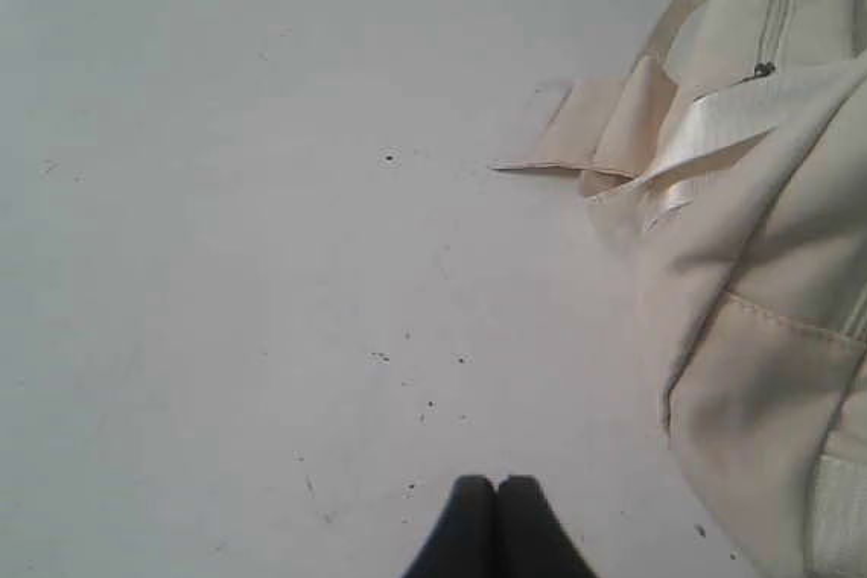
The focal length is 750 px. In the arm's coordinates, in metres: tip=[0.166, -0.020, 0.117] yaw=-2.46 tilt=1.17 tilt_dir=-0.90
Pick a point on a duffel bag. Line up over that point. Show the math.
Duffel bag: pixel (820, 274)
Going straight down, the gripper lands: below the image
Gap right in the image ≈ 0.094 m
Gap up in the image ≈ 0.098 m
Image right, in the arm's axes = (cos(yaw), sin(yaw)) = (cos(-2.46), sin(-2.46)) = (-0.777, -0.630)
Image up, in the arm's axes = (-sin(yaw), cos(yaw)) = (0.630, -0.777)
Move = gap right × image right + gap up × image up = 0.094 × (-0.777, -0.630) + 0.098 × (0.630, -0.777) = (-0.011, -0.135) m
Target = tip + move = (0.166, -0.020) + (-0.011, -0.135) = (0.155, -0.155) m
Distance to move = √((-0.011)² + (-0.135)²) = 0.135 m
Lined up before moving (within 0.02 m)? 0.135 ≥ 0.02, so no
